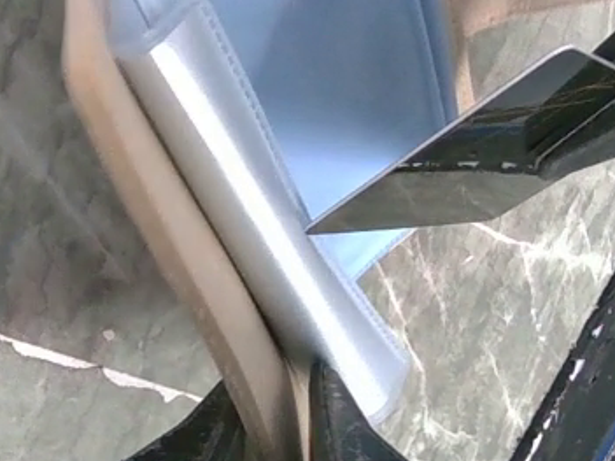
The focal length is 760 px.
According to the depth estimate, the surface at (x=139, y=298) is 6.8 inches from the camera.
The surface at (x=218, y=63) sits 4.6 inches from the camera.
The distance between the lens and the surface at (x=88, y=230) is 6.3 inches.
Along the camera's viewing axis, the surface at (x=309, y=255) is 5.2 inches out.
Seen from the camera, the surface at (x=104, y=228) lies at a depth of 6.4 inches.
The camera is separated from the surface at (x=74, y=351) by 6.6 inches.
